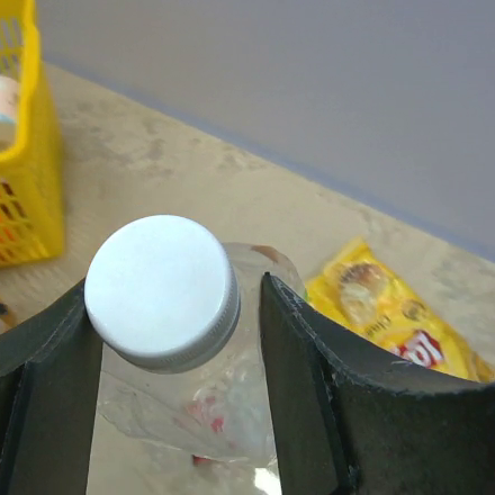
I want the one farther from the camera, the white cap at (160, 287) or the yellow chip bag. the yellow chip bag
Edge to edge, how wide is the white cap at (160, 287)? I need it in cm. 4.2 centimeters
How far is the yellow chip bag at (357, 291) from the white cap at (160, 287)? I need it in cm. 49.4 centimeters
